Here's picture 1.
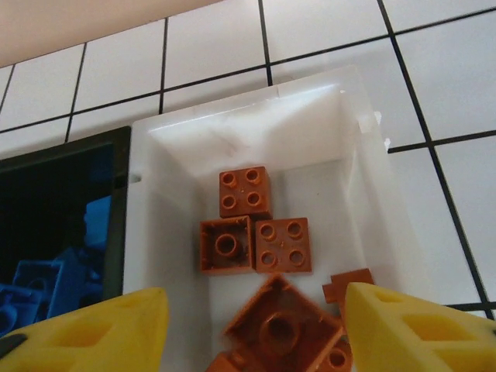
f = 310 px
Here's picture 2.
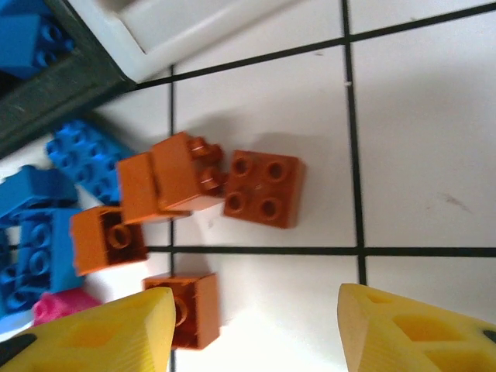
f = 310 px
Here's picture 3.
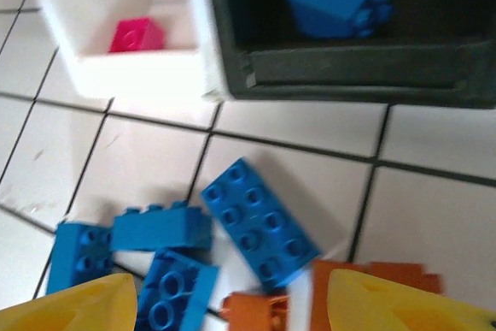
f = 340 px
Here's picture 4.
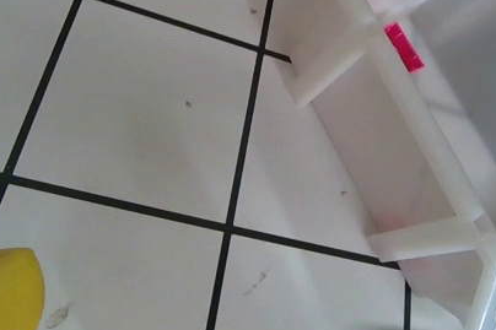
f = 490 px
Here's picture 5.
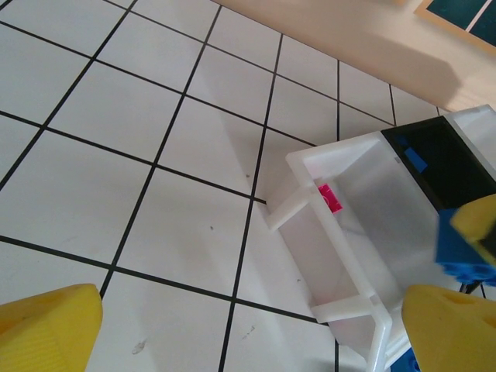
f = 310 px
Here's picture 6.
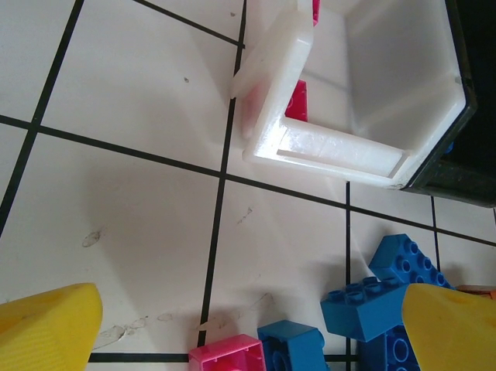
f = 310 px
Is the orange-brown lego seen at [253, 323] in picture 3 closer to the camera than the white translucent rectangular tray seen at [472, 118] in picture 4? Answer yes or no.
yes
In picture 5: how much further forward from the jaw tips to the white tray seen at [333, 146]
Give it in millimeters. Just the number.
187
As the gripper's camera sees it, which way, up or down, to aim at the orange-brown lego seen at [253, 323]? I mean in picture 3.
down
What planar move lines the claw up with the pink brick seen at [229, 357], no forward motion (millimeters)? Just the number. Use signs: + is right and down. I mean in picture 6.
-10, 66
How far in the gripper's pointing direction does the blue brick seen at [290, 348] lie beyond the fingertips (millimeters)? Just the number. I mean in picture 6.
27
